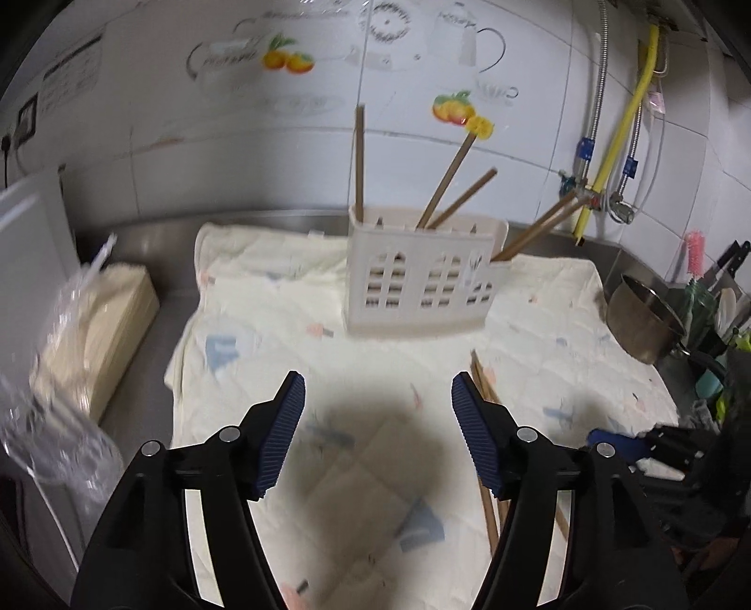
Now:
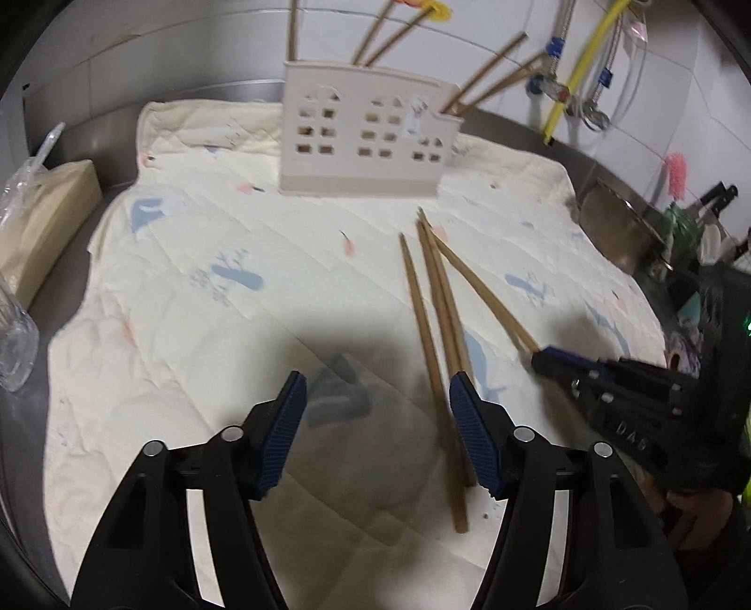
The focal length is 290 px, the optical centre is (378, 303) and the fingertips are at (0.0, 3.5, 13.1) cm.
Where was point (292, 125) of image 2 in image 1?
[360, 281]
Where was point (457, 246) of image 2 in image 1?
[504, 386]
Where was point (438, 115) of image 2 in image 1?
[491, 264]
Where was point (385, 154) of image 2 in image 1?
[444, 303]
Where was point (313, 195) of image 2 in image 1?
[379, 339]
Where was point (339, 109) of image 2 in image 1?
[405, 269]
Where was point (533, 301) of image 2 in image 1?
[564, 426]
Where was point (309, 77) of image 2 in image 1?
[378, 241]
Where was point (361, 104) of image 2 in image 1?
[425, 264]
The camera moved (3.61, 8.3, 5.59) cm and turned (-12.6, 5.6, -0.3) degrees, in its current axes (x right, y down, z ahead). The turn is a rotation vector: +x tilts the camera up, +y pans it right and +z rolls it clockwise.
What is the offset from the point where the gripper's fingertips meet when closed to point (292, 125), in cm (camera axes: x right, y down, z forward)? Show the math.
In image 1: (360, 281)
Lens distortion: too large to triangulate
Depth ≈ 22.8 cm
Right of the camera ≈ -8.2 cm
Down from the camera ≈ -16.9 cm
From the fingertips = (right, down, depth) − fingertips = (-8.2, -16.9, 22.8) − (0.0, 3.5, 13.1) = (-8.2, -20.4, 9.7) cm
Is that point where the fingertips would close? no
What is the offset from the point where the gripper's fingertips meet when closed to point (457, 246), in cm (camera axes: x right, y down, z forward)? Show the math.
In image 1: (504, 386)
Lens distortion: too large to triangulate
Depth ≈ 27.5 cm
Right of the camera ≈ 7.8 cm
Down from the camera ≈ -5.6 cm
From the fingertips = (right, down, depth) − fingertips = (7.8, -5.6, 27.5) − (0.0, 3.5, 13.1) = (7.8, -9.1, 14.4) cm
Is that point where the fingertips would close? no
